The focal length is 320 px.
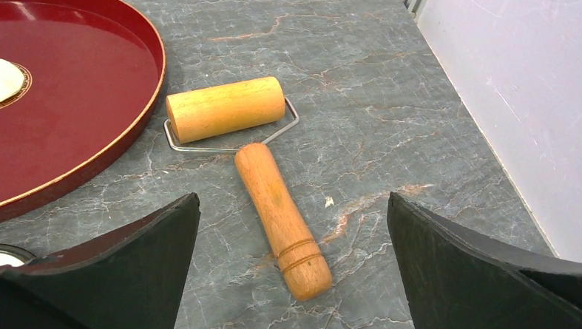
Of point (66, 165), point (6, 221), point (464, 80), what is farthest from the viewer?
point (464, 80)

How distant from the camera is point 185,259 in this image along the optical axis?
131 mm

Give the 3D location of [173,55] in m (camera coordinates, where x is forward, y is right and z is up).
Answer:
(0.342, -0.125, 0.117)

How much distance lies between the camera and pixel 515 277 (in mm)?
62

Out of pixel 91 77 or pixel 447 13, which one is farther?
pixel 447 13

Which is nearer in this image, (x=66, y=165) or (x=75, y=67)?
(x=66, y=165)

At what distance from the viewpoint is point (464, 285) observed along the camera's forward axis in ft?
0.27

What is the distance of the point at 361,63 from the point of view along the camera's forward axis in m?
0.38

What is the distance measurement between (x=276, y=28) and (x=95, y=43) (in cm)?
20.3

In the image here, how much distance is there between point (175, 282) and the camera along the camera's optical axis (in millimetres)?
120

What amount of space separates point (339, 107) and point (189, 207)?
0.748 feet

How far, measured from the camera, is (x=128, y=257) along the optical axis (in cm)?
8.7

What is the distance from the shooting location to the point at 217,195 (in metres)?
0.25

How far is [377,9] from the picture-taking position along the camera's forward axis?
47.3 centimetres

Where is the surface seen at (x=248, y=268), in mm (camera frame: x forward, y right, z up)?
(218, -29, -71)

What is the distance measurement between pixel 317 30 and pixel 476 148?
0.24 metres

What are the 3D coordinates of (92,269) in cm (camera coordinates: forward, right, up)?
(7.2, -4.5, -2.4)

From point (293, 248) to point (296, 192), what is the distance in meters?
0.07

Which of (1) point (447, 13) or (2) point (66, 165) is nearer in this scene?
(2) point (66, 165)

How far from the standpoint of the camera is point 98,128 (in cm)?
26.6

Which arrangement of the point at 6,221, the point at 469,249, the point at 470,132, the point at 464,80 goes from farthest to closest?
the point at 464,80 > the point at 470,132 > the point at 6,221 > the point at 469,249

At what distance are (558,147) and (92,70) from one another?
18.12 inches

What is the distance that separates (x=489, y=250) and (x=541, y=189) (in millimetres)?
326
